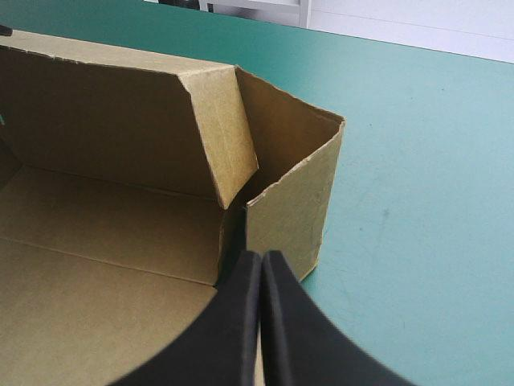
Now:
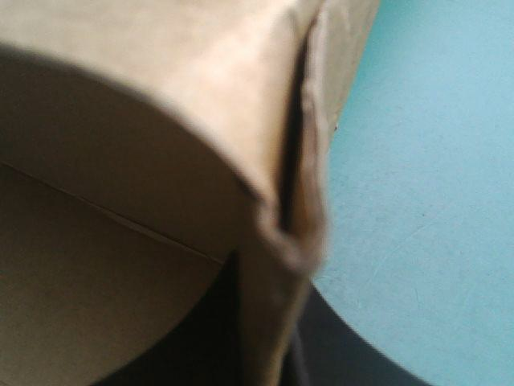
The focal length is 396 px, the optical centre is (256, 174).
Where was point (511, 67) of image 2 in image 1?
[342, 77]
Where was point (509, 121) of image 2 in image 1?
[342, 106]
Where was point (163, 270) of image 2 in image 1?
[172, 205]
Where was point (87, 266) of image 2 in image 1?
[134, 210]
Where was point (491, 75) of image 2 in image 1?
[331, 84]
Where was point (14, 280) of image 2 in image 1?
[98, 223]
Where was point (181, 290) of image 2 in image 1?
[184, 212]
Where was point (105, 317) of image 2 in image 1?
[149, 229]
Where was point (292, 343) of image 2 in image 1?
on the gripper
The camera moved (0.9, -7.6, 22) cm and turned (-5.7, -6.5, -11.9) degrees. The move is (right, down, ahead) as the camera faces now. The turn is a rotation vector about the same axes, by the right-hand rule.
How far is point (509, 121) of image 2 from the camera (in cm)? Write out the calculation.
Same point in image 1: (342, 106)
Lens distortion: small
Corrected for the turn = (342, 106) rotated by (5.7, 6.5, 11.9) degrees = (410, 87)
Parallax in x = 410 - 509 = -99 px
Pixels from centre = 410 - 256 = 154 px
Depth = (focal length * move right - pixels from centre * move ahead) / parallax = (396 * 0.9 - 154 * 22) / (-99) = (356.4 - 3388) / (-99) = -3031.6 / (-99) = 30.6 cm
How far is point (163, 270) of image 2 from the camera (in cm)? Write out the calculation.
Same point in image 1: (172, 205)
Lens distortion: small
Corrected for the turn = (172, 205) rotated by (5.7, 6.5, 11.9) degrees = (217, 153)
Parallax in y = 153 - 270 = -117 px
Pixels from centre = 153 - 174 = -21 px
Depth = (focal length * move down - pixels from centre * move ahead) / parallax = (396 * (-7.6) - (-21) * 22) / (-117) = (-3009.6 - (-462)) / (-117) = -2547.6 / (-117) = 21.8 cm
